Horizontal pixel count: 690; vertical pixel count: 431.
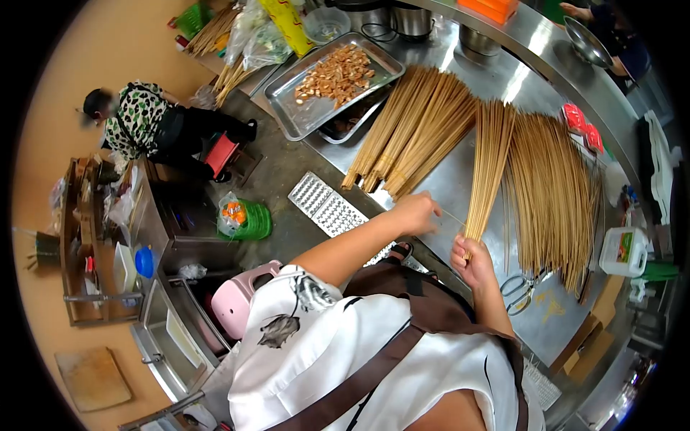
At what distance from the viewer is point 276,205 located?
154.3 centimetres

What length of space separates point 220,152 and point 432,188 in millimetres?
1473

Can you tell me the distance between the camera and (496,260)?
1.597 ft

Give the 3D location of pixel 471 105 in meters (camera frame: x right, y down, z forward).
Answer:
(0.339, -0.312, 0.496)

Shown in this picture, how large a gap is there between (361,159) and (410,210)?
0.234m

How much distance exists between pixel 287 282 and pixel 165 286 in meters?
1.043

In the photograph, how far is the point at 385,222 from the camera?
369mm

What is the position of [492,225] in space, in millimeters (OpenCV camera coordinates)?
(380, 23, 505)

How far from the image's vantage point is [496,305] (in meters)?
0.335

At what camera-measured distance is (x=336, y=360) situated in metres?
0.166

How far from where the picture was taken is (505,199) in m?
0.497

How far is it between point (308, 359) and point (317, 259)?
204 mm

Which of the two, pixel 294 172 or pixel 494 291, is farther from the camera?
pixel 294 172

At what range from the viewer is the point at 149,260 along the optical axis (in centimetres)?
80.4

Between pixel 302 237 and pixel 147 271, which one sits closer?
pixel 147 271

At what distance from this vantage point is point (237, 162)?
65.80 inches

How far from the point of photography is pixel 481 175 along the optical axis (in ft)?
1.310

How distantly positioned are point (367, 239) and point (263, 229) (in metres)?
1.198

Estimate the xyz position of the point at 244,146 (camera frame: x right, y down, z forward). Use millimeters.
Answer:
(-885, -592, 1647)

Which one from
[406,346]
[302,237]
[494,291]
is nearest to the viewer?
[406,346]

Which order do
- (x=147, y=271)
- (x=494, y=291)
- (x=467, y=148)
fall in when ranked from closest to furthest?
(x=494, y=291) < (x=467, y=148) < (x=147, y=271)

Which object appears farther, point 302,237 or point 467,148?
point 302,237

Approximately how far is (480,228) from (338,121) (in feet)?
1.574
